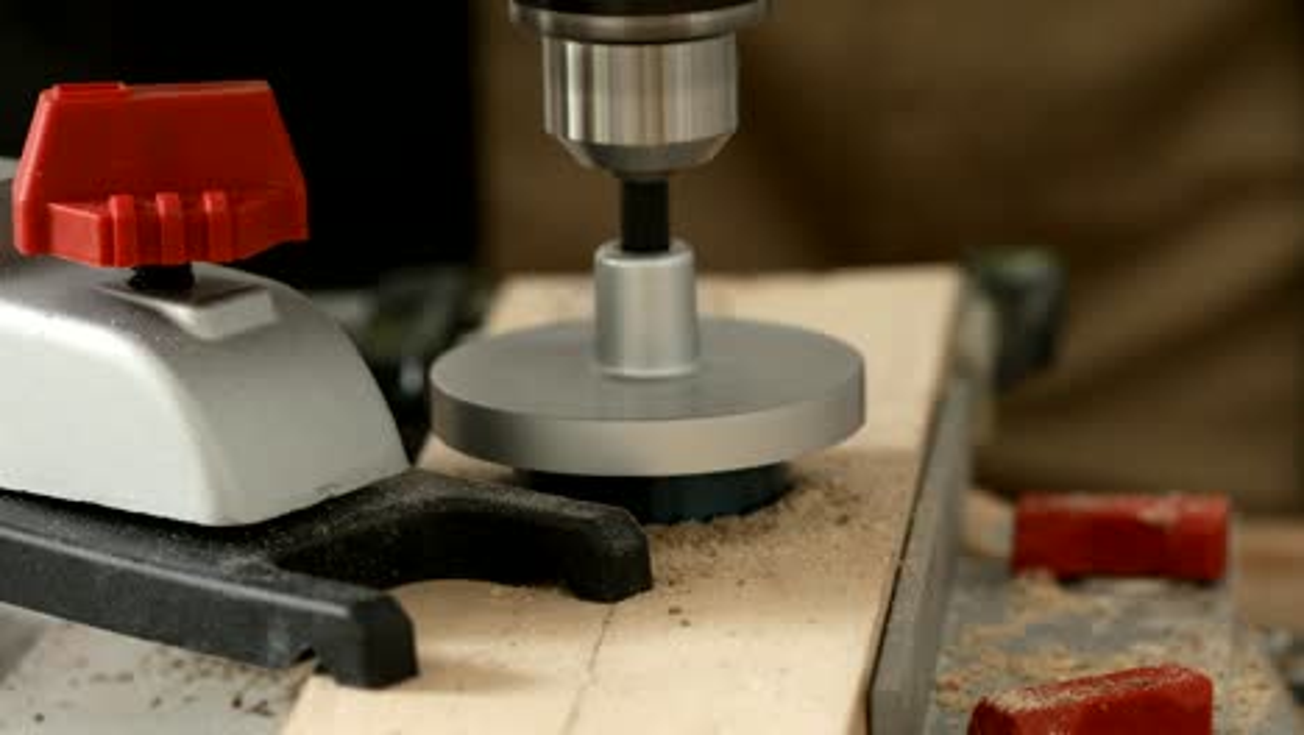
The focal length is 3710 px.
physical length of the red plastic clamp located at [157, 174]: 0.053 meters
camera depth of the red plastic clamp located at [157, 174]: 0.694 meters
